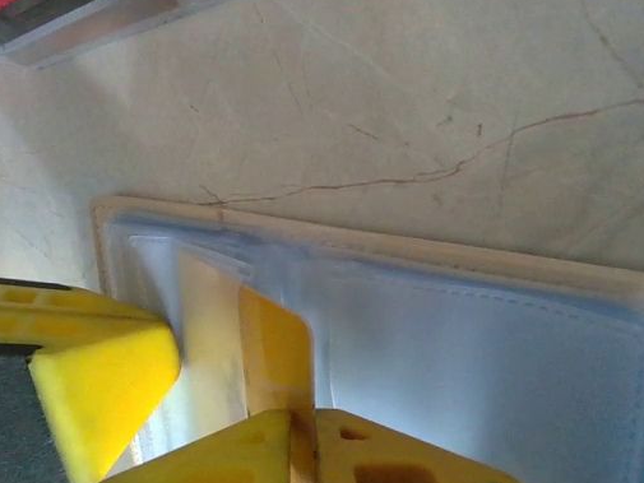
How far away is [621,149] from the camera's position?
67mm

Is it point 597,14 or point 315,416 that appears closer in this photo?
point 597,14

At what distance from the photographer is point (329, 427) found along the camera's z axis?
81mm

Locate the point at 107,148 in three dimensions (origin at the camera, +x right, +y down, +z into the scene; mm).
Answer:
(-63, -27, 144)

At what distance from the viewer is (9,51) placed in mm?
145

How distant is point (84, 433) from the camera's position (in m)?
0.103

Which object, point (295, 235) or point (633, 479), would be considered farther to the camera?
point (295, 235)

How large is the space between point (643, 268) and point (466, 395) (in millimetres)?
35

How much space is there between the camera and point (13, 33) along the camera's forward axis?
0.133 meters

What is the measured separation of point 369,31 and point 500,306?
50 mm

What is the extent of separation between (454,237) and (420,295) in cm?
1.2

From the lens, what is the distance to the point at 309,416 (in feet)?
0.280

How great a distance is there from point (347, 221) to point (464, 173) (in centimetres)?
2.5

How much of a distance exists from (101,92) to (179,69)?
0.122 feet

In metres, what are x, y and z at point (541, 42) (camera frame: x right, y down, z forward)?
(0.030, -0.027, 0.070)

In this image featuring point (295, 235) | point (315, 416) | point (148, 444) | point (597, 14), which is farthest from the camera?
point (148, 444)

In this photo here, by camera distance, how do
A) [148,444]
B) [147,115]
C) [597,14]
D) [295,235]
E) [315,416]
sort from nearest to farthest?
[597,14] < [315,416] < [295,235] < [147,115] < [148,444]

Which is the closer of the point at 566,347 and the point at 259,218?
the point at 566,347

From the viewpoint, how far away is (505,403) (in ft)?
0.279

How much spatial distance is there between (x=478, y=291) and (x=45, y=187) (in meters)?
0.162

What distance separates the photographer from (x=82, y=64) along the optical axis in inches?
5.56

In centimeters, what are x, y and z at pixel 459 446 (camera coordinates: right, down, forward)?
(2.5, 3.7, 9.1)

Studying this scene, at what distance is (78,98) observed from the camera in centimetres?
14.8
